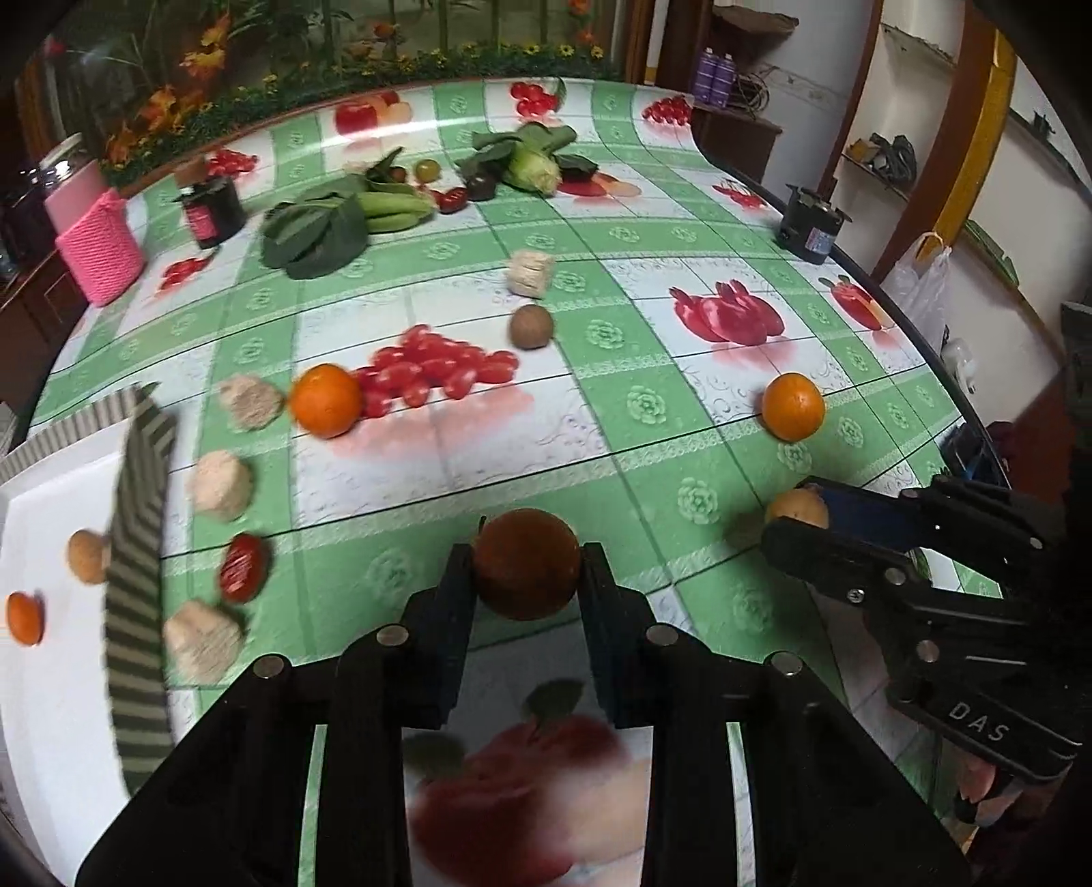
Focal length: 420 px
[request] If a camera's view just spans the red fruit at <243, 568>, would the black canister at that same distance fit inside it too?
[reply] No.
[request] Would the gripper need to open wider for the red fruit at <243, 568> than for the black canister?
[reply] No.
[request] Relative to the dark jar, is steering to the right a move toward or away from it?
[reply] Away from.
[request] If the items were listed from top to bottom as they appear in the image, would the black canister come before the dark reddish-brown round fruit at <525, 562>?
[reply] Yes.
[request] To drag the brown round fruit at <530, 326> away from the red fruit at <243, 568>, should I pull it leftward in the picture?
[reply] No.
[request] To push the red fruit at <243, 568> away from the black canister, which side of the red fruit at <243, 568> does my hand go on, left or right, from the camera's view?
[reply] Right.
